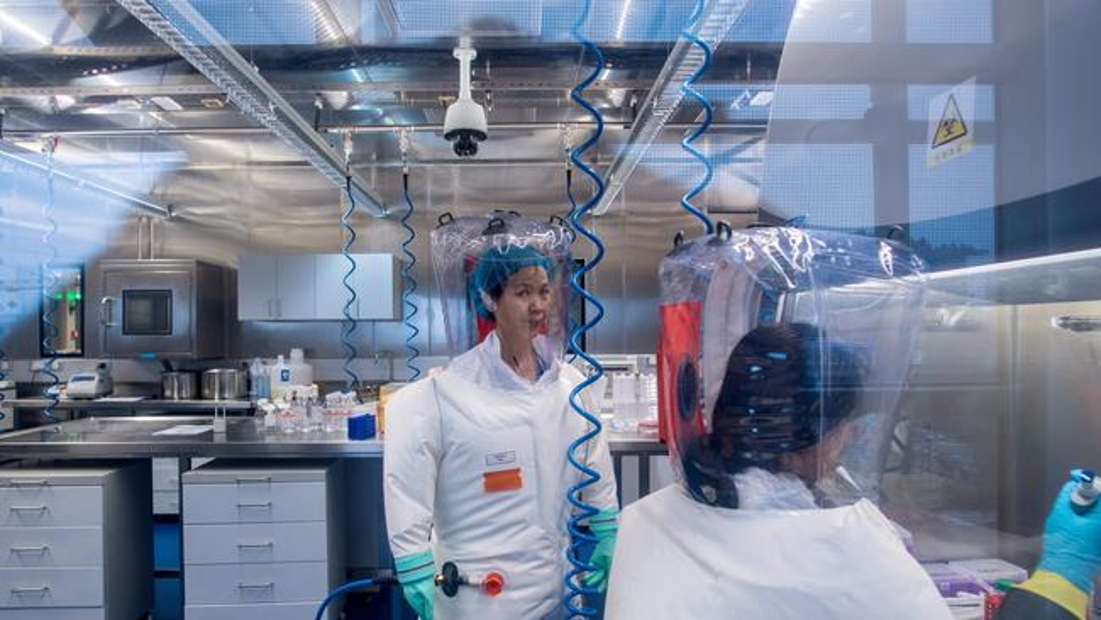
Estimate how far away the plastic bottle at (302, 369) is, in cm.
430.5
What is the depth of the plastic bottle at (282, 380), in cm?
408.6
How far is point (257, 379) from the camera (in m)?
4.28
